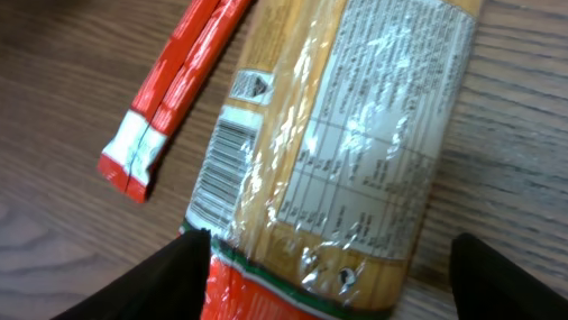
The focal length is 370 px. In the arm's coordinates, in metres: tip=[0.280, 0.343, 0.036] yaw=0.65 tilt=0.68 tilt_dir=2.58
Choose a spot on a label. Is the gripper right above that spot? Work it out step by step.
Label: pixel (356, 192)
Spot straight below the gripper: (341, 244)
Gap right in the image ≈ 0.004 m
Gap up in the image ≈ 0.015 m
Image right, in the arm's axes = (cos(yaw), sin(yaw)) = (cos(0.65), sin(0.65)) = (0.796, 0.605)
Image up, in the arm's axes = (-sin(yaw), cos(yaw)) = (-0.605, 0.796)
Move = gap right × image right + gap up × image up = 0.004 × (0.796, 0.605) + 0.015 × (-0.605, 0.796) = (-0.006, 0.014) m
Goal = tip + move = (0.280, 0.343) + (-0.006, 0.014) = (0.274, 0.357) m
Length of the move = √((-0.006)² + 0.014²) = 0.015 m
Lined up (within 0.02 m)? 0.015 < 0.02, so yes
